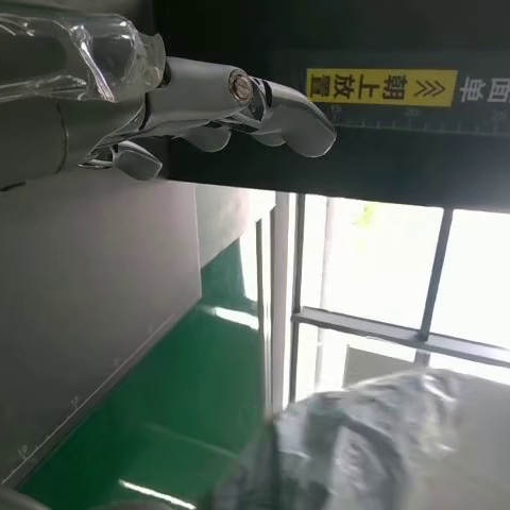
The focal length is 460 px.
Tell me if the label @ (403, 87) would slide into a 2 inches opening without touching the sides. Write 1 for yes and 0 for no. 1
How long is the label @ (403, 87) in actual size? Looks like 3.9 inches.
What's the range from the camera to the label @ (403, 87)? Roughly 12.0 inches from the viewpoint.
